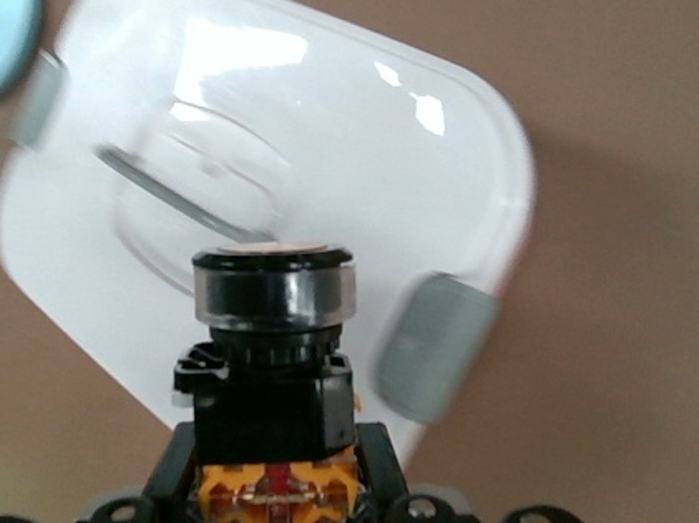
Give the 3D distance separating the spot at pixel column 105, row 435 and the switch at column 276, row 369. Report lengths in centimetres. Reply in plain English.

Somewhere around 51.0 cm.

how far between the spot at pixel column 47, row 493 and the spot at pixel column 553, row 12
Report lengths in centimetres. Reply in plain English.

About 60.5 cm apart.

how far away is the spot at pixel column 294, row 264 from the spot at pixel column 528, row 82
Report lengths in centimetres. Reply in plain English.

approx 34.2 cm

At what distance from the camera does the switch at column 276, row 369 appear, in centimetres? Reply in plain English.

13.6 cm, roughly.

